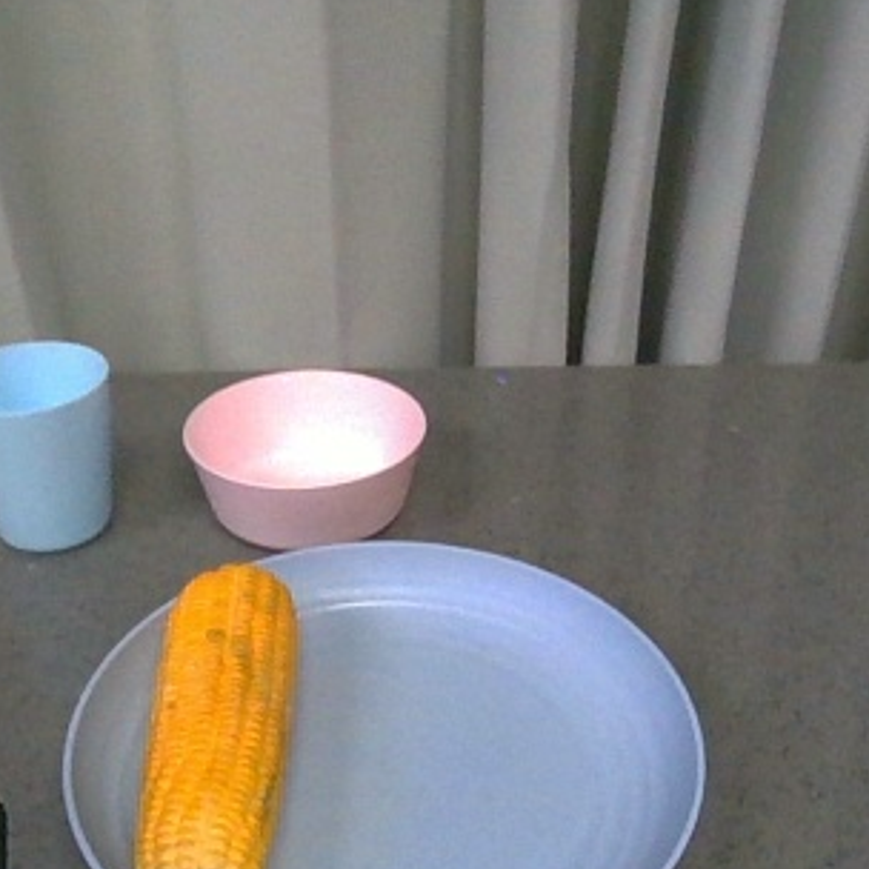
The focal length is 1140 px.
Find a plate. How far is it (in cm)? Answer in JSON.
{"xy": [521, 767], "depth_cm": 42.0}
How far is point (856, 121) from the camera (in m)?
0.638
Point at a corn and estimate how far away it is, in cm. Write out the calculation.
Position in the image: (221, 741)
Endpoints: (147, 739), (283, 759)
Apparent size = √((283 − 147)² + (759 − 739)²) = 137 px
Real size ≈ 4.6 cm
Distance from the camera = focal length × real size ÷ apparent size = 1140 × 4.6 ÷ 137 = 38.3 cm
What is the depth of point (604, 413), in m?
0.670
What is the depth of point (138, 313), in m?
0.732
